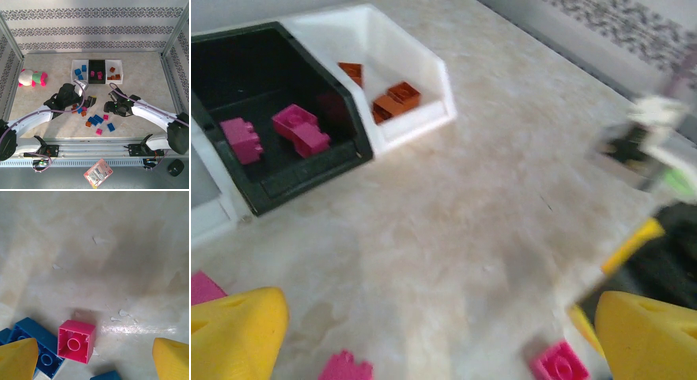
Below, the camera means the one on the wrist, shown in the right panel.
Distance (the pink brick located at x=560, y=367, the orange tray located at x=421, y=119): 27 centimetres
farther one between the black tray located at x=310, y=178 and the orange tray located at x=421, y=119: the orange tray
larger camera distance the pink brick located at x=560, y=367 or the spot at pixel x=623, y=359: the pink brick located at x=560, y=367
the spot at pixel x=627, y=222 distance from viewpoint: 37 centimetres
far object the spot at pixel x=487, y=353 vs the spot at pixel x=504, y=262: the spot at pixel x=504, y=262
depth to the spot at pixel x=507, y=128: 43 centimetres
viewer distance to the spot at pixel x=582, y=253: 33 centimetres
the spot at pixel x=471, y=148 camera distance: 39 centimetres
